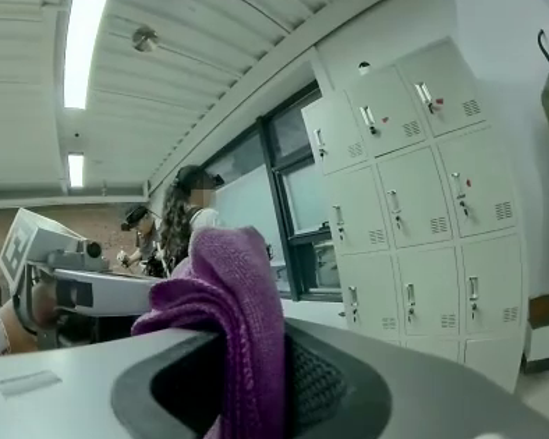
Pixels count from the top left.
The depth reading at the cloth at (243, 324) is 0.08 m.
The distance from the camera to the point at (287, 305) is 2.31 m.
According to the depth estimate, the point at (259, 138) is 2.45 m from the camera.
